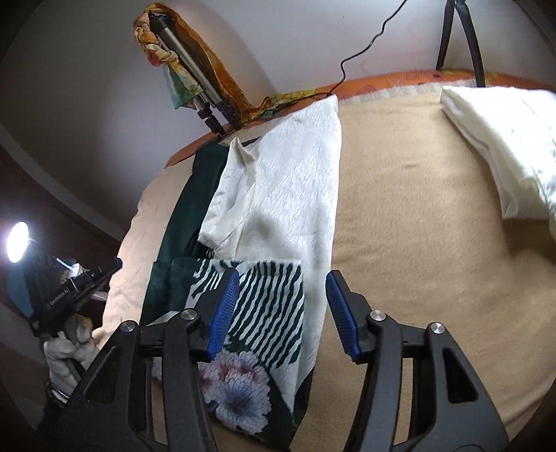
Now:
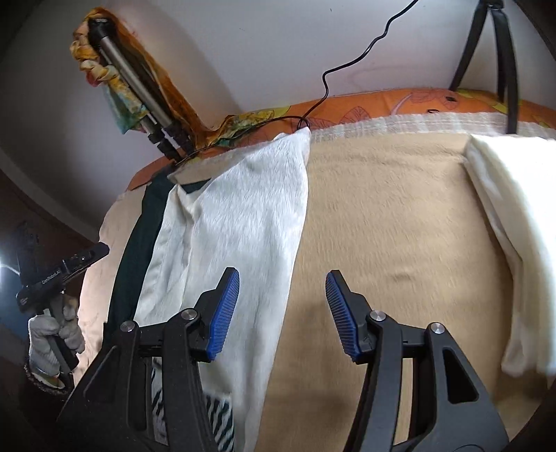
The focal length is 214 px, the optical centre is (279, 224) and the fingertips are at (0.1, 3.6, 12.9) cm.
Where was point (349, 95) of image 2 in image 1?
[361, 79]
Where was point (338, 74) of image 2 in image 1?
[352, 62]
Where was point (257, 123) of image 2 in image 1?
[292, 101]
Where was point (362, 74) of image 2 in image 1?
[370, 62]
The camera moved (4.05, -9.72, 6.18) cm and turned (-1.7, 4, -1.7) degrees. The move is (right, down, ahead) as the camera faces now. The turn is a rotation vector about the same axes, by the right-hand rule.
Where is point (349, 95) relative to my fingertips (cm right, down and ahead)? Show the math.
Same point in image 1: (361, 79)
Lens distortion: too large to triangulate
Depth by eye ≈ 24.4 cm
Right of the camera ≈ 9.7 cm
Down from the camera ≈ -17.8 cm
Offset = (right, down, depth) − fingertips = (9.7, -17.8, 24.4) − (0.1, 3.6, 12.9) = (9.6, -21.4, 11.5) cm
Between the fingers? no
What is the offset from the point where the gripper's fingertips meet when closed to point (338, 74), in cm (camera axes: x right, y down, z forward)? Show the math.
Same point in image 1: (352, 62)
Lens distortion: too large to triangulate
Depth by eye ≈ 22.1 cm
Right of the camera ≈ 7.8 cm
Down from the camera ≈ -19.7 cm
Offset = (right, down, depth) − fingertips = (7.8, -19.7, 22.1) − (0.1, 3.6, 12.9) = (7.7, -23.3, 9.2) cm
Between the fingers? no
